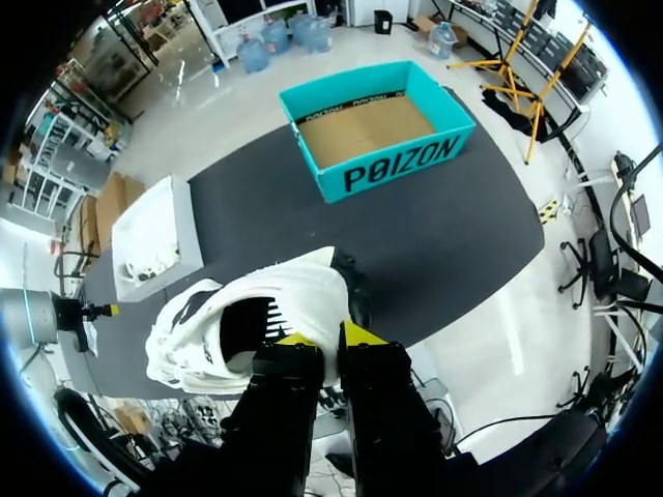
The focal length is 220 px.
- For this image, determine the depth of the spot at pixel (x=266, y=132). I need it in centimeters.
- 151.7 centimeters
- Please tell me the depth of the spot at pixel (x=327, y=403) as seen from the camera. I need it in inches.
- 38.8 inches
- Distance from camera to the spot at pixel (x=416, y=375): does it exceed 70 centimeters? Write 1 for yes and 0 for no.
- 1
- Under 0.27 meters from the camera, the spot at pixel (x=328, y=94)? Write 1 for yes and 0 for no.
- 0
